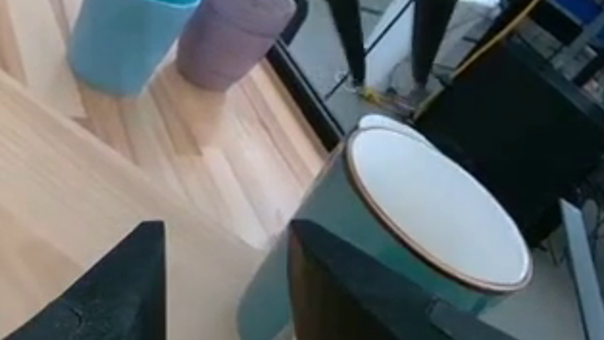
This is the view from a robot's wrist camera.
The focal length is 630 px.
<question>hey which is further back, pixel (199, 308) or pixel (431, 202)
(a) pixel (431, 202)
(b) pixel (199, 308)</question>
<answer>b</answer>
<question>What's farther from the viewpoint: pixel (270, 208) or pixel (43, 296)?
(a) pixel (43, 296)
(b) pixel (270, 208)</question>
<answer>b</answer>
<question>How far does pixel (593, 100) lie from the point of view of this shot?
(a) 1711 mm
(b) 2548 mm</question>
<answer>b</answer>
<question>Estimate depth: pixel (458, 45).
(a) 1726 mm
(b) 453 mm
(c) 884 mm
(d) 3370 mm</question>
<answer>d</answer>
